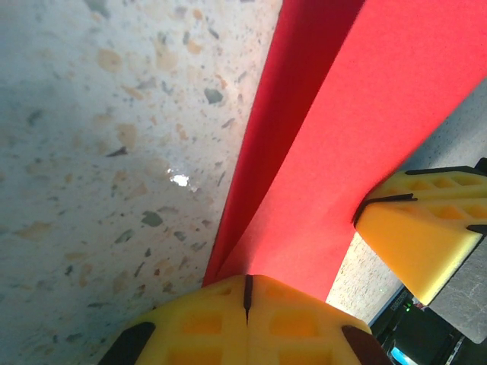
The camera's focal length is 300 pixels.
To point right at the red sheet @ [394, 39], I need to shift 1.5 inches to the right and 2.8 inches up.
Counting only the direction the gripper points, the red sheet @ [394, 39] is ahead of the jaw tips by 0.7 inches.
